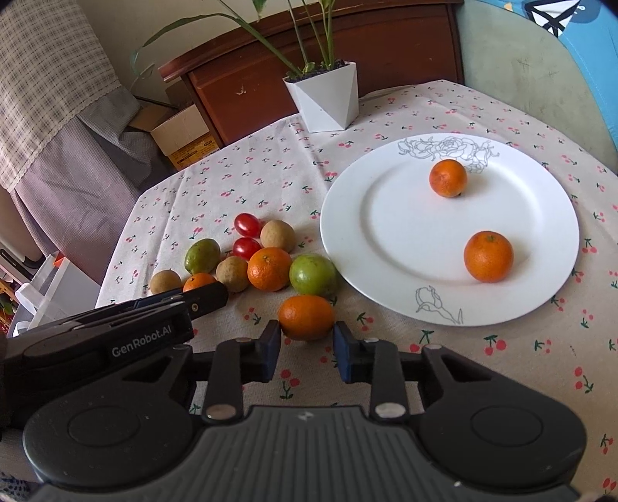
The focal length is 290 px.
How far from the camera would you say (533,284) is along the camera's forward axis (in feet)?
0.427

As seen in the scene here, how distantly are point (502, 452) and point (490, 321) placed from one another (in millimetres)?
108

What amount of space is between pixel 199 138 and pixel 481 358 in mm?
609

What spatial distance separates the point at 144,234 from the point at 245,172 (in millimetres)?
156

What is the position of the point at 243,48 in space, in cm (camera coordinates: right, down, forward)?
(-8.8, -30.0, 32.1)

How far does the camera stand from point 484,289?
0.143 metres

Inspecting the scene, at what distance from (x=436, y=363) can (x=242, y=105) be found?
1.435 feet

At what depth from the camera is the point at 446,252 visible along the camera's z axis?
0.575 feet

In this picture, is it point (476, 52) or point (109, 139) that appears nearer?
point (476, 52)

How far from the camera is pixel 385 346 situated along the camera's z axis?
91mm

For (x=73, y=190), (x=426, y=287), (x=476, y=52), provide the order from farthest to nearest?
1. (x=73, y=190)
2. (x=476, y=52)
3. (x=426, y=287)

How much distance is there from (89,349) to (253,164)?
0.322m

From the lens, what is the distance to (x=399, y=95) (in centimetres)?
38.2

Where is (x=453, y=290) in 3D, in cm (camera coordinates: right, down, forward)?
(8.6, 1.8, 15.1)

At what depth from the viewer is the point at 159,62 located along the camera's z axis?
1.961 feet

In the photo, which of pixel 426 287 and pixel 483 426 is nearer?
pixel 483 426

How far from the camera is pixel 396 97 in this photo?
1.246 ft

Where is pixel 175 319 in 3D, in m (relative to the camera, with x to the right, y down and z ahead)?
(-0.063, 0.029, 0.129)

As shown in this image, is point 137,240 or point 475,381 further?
point 137,240

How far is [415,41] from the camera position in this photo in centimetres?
33.9

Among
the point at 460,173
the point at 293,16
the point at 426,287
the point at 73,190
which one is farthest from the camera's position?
the point at 73,190

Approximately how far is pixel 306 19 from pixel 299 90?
12.5cm

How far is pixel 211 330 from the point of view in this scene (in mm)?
202
